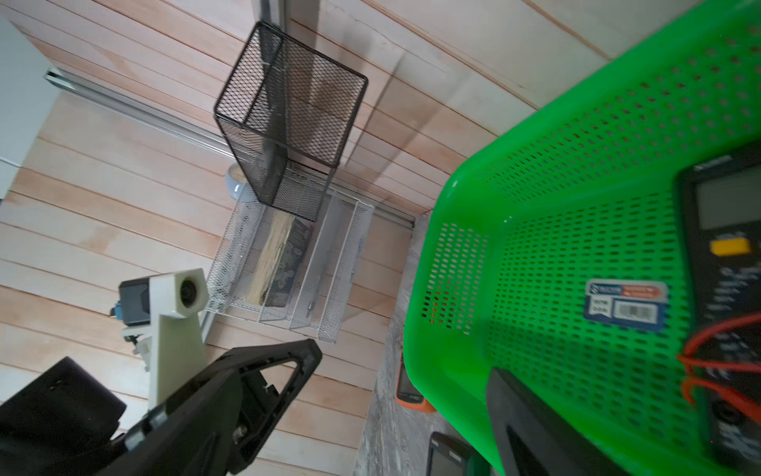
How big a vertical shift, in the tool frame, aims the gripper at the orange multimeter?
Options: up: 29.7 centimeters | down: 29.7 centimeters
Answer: down: 29.7 centimeters
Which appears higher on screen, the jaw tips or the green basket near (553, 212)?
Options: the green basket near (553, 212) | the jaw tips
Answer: the green basket near (553, 212)
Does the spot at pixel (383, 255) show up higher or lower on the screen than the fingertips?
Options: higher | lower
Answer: higher
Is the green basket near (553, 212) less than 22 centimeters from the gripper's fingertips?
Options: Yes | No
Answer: No
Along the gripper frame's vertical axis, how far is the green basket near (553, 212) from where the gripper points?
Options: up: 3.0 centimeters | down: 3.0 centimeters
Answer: down: 3.0 centimeters
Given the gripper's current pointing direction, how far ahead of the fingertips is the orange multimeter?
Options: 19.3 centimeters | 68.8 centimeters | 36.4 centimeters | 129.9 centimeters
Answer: 19.3 centimeters
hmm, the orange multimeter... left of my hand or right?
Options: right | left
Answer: right
